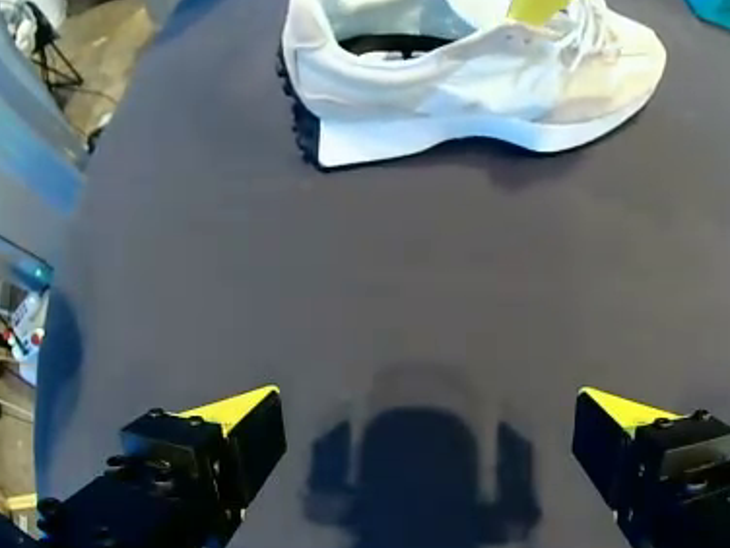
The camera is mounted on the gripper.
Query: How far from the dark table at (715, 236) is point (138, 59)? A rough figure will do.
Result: ~2.14m
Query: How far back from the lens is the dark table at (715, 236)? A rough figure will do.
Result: ~0.22m
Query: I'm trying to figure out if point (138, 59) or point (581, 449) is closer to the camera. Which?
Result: Point (581, 449)
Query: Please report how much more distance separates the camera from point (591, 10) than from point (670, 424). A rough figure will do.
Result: ~0.13m
